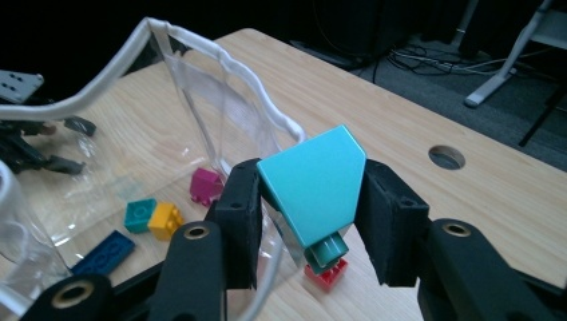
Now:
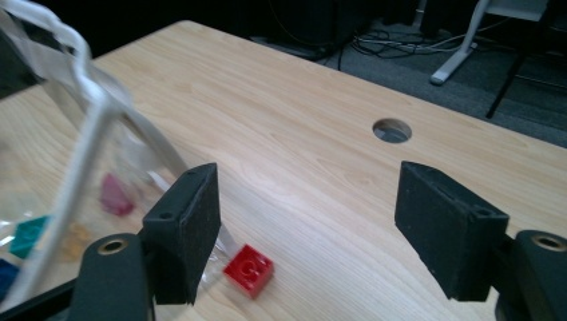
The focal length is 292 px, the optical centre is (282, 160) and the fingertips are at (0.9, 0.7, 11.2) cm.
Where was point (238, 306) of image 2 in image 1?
[315, 297]
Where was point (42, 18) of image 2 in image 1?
[213, 51]
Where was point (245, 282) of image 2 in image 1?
[321, 278]
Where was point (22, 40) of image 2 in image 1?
[173, 60]
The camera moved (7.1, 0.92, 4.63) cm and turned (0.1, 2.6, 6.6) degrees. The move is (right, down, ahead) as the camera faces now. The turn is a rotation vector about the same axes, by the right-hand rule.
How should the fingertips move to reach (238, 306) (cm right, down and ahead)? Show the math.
In image 1: (315, 297)
Lens distortion: small
Without the rotation = (315, 297) rotated by (-0.1, -2.6, -6.6) degrees = (317, 293)
Disparity in x = 317 - 238 = 79 px
Pixels from centre = 317 - 282 = 35 px
Depth = (focal length * move right - pixels from centre * move ahead) / disparity = (292 * 7.1 - 35 * 4.63) / 79 = (2073.2 - 162.05) / 79 = 1911.15 / 79 = 24.2 cm
Right of the camera = (x - centre x) * depth / focal length = (238 - 282) * 24.2 / 292 = -3.6 cm
Down from the camera = (y - centre y) * depth / focal length = (306 - 160) * 24.2 / 292 = 12.1 cm
Offset = (right, down, depth) - fingertips = (-3.6, 12.1, 24.2) - (0.9, 0.7, 11.2) = (-4.5, 11.4, 13.0) cm
Would closing now pinch that exact spot? no
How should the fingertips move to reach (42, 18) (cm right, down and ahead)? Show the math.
In image 1: (213, 51)
Lens distortion: small
Without the rotation = (213, 51) rotated by (-0.1, -2.6, -6.6) degrees = (187, 60)
Disparity in x = 187 - 42 = 145 px
Pixels from centre = 187 - 282 = -95 px
Depth = (focal length * move right - pixels from centre * move ahead) / disparity = (292 * 7.1 - (-95) * 4.63) / 145 = (2073.2 - (-439.85)) / 145 = 2513.05 / 145 = 17.3 cm
Right of the camera: about -14.4 cm
Down from the camera: about -8.5 cm
Offset = (right, down, depth) - fingertips = (-14.4, -8.5, 17.3) - (0.9, 0.7, 11.2) = (-15.3, -9.2, 6.1) cm
Would closing now pinch that exact spot? no
